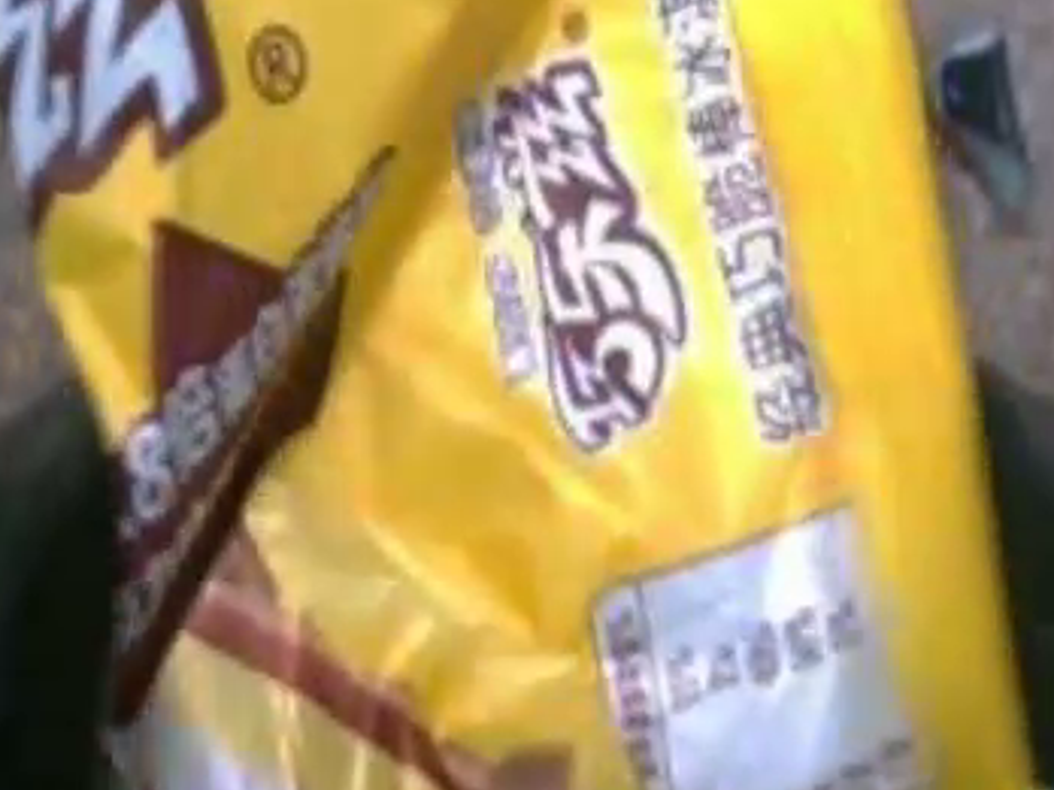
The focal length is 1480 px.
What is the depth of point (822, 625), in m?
0.10
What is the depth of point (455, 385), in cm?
10.4
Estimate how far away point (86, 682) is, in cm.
10.3
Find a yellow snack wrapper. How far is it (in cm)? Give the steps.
Position in the image: (437, 10)
Endpoints: (115, 467), (951, 305)
Span in pixels = √((951 - 115)² + (467 - 305)²) = 852 px
Real span ≈ 6.1 cm
Depth = focal length · real span / span in pixels = 1480 · 6.1 / 852 = 10.6 cm
